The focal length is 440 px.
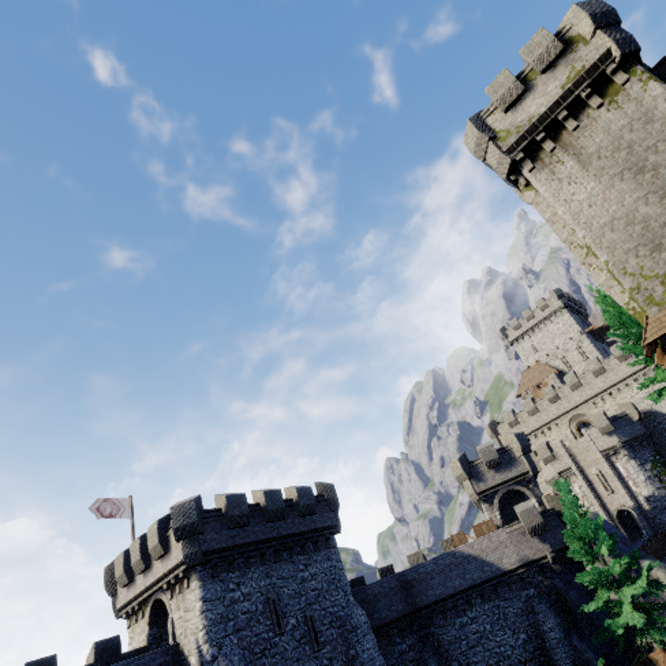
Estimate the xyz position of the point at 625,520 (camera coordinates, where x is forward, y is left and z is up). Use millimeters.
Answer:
(42837, -30243, -19387)

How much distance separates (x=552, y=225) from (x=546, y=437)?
3904 centimetres

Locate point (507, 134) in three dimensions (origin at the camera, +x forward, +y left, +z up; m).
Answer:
(21.22, -8.67, 9.80)

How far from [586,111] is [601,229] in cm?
578

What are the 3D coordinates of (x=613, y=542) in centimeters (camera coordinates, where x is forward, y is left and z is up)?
(2496, -1686, -1259)

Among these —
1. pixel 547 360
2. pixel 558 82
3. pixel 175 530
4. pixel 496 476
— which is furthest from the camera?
pixel 547 360

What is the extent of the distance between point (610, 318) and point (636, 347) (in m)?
2.74

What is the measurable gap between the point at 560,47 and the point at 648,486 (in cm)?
4012

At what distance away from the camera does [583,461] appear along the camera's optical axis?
44.5 m

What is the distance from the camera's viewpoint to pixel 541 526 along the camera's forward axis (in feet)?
96.9

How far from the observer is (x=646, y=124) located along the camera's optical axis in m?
17.2

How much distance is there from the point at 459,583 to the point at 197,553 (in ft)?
61.2

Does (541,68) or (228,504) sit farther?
(228,504)

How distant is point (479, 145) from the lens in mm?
22291

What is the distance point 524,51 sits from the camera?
20.7 metres

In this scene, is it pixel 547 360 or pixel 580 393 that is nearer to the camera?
pixel 580 393

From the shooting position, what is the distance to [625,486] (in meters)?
41.2

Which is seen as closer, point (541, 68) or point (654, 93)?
point (654, 93)

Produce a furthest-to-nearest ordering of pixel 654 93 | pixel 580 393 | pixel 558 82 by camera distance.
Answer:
1. pixel 580 393
2. pixel 558 82
3. pixel 654 93

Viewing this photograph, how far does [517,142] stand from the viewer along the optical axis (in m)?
20.7

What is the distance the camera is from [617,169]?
1769 cm

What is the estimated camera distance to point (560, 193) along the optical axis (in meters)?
19.4

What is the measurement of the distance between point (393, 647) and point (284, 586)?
33.4 ft
